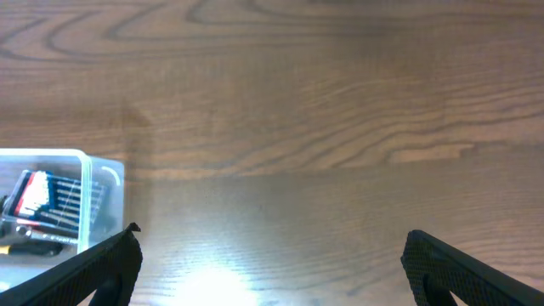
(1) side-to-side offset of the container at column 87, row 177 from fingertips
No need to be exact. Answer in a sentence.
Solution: The sideways correction needed to align the end effector with the container at column 87, row 177 is 9 in to the left.
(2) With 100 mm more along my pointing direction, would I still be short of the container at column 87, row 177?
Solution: Yes
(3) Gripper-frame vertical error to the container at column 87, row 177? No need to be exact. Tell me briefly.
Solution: You'd move 4 in down.
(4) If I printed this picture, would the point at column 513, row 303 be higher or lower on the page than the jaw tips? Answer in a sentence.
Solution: The point at column 513, row 303 is lower in the picture.
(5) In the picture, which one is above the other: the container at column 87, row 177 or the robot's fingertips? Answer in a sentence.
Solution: The container at column 87, row 177 appears above the robot's fingertips in the picture.
